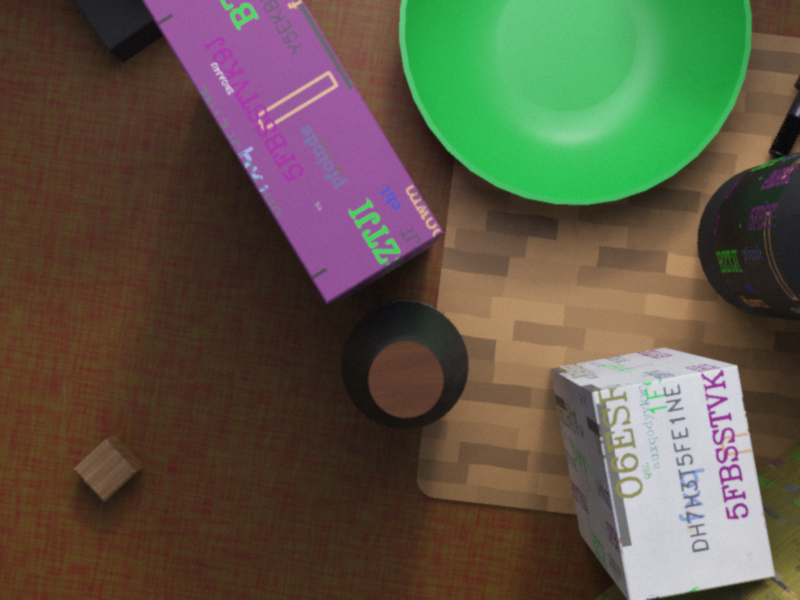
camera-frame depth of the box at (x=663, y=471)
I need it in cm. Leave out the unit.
59.3
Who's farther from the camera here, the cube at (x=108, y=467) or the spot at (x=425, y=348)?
cube at (x=108, y=467)
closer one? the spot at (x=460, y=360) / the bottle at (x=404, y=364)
bottle at (x=404, y=364)
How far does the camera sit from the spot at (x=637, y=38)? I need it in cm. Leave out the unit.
75.1
